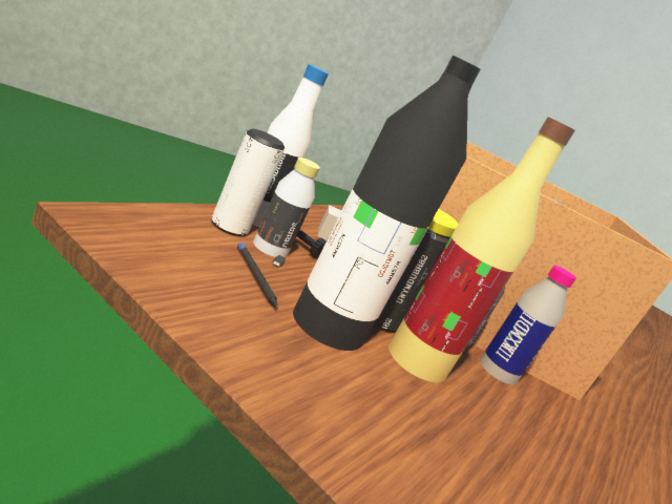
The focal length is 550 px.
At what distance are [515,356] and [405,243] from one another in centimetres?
24.7

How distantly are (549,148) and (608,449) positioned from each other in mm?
377

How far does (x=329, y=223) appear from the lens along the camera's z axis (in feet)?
2.821

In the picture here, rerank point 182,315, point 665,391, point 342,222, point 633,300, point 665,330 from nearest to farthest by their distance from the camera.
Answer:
point 182,315, point 342,222, point 633,300, point 665,391, point 665,330

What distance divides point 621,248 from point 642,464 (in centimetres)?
26.2

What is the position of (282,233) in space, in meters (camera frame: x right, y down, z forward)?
(-0.068, -0.024, 0.714)

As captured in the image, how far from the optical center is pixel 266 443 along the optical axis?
0.432 metres

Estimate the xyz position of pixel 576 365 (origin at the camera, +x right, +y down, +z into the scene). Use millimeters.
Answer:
(323, 153, 742)

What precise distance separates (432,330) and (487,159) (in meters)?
0.440

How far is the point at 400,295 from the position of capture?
2.144ft

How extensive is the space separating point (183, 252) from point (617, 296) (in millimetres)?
541

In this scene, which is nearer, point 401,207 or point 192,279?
point 401,207

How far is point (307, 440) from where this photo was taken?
0.441 m

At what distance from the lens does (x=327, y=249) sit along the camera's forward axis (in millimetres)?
578

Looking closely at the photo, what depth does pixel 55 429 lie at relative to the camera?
4.732 feet

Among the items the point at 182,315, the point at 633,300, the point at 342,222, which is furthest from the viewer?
the point at 633,300

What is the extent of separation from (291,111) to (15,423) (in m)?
1.182

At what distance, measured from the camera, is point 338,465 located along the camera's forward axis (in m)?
0.432

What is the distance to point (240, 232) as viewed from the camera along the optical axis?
2.390 feet

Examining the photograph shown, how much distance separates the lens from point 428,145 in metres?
0.506

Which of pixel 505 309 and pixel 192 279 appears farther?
pixel 505 309

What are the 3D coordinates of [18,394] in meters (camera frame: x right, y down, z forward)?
(-0.855, 0.383, 1.490)
